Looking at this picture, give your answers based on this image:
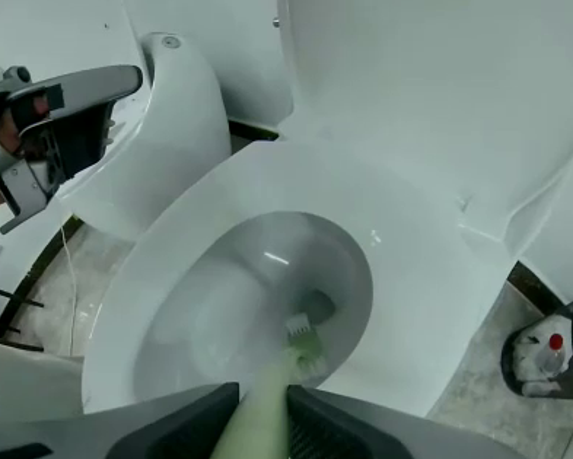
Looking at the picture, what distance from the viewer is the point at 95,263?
85.0 centimetres

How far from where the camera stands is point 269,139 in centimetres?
100.9

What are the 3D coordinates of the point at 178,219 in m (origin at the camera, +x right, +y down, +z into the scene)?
(-0.135, -0.017, 0.261)

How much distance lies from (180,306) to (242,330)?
0.14 meters

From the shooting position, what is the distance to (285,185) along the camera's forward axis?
0.926 feet

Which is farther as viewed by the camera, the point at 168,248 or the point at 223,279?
the point at 223,279

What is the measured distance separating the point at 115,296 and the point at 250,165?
23.6 centimetres

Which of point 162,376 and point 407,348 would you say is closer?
point 407,348

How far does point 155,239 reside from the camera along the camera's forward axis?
0.809 ft

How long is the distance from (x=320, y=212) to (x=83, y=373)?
13.42 inches

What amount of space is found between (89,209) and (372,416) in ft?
2.64

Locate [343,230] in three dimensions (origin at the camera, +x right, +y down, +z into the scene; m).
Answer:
(0.066, 0.001, 0.257)

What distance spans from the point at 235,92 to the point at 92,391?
109.9 cm

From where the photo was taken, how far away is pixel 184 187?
0.70 meters

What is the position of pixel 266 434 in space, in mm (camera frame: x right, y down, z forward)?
(-7, 86, 68)

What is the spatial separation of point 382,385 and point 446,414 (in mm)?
510

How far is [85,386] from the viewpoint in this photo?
14.3cm

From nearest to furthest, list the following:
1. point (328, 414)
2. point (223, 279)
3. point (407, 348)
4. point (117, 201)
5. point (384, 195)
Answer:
point (328, 414) < point (407, 348) < point (384, 195) < point (223, 279) < point (117, 201)

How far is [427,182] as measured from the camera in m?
0.23

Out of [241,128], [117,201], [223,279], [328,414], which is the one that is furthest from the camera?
[241,128]

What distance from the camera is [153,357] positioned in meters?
0.22

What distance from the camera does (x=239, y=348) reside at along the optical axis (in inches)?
13.48

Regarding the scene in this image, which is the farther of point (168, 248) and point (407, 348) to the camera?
point (168, 248)
